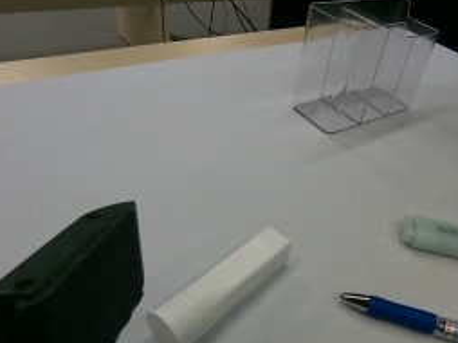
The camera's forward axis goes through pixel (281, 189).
Determine the vector, in centimetres, from the camera's origin to the white tube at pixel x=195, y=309, with components along x right, y down, z forward.
Answer:
(-4.2, 5.9, 19.2)
